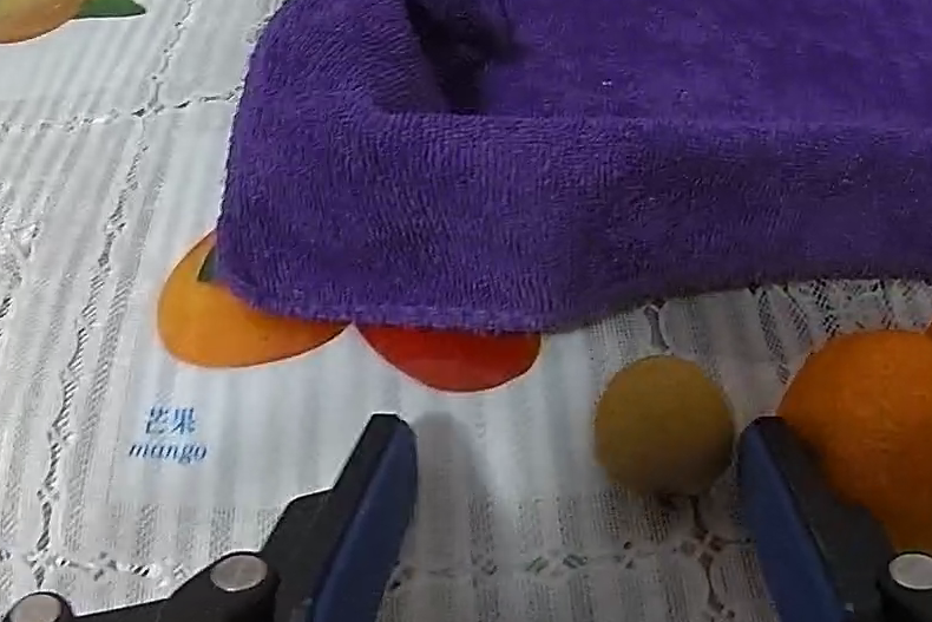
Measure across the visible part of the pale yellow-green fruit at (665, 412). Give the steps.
Physical span ≈ 2.5 cm
Edge pixels: (665, 355), (665, 498)
Apparent span = 498 − 355 = 143 px
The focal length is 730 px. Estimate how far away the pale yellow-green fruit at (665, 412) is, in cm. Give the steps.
Distance from the camera = focal length × physical span / apparent span = 730 × 2.5 / 143 = 12.8 cm
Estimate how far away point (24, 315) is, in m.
0.127
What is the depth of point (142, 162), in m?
0.158
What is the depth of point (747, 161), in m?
0.133
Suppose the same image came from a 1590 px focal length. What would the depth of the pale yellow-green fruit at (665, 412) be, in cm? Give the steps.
Distance from the camera = focal length × physical span / apparent span = 1590 × 2.5 / 143 = 27.8 cm
